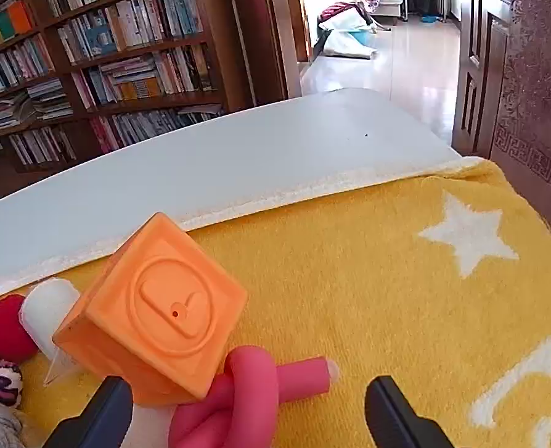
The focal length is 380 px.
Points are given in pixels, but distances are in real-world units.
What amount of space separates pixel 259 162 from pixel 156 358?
0.21 meters

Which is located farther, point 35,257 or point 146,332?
point 35,257

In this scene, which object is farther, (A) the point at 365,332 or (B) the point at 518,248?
(B) the point at 518,248

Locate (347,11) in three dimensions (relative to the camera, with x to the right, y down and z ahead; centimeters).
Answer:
(59.8, -172.4, 266.8)

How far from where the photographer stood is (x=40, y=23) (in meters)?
1.32

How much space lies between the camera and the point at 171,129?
1.63 metres

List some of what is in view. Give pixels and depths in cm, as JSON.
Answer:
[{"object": "tilted orange cube", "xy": [157, 317], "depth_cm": 12.7}]

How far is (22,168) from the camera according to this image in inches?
81.42

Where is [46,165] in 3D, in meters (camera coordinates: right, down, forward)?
(-1.375, -0.408, 1.992)

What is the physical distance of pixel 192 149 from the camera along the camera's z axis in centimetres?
35.4

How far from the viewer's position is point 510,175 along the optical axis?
0.65 metres

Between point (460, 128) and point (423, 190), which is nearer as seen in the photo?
point (423, 190)

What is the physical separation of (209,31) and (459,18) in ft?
11.58

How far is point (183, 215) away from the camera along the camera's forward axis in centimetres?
26.8

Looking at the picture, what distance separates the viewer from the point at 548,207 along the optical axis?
567mm

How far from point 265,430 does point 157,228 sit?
0.08 meters

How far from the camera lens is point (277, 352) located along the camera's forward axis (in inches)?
6.58

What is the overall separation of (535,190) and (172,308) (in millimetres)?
712
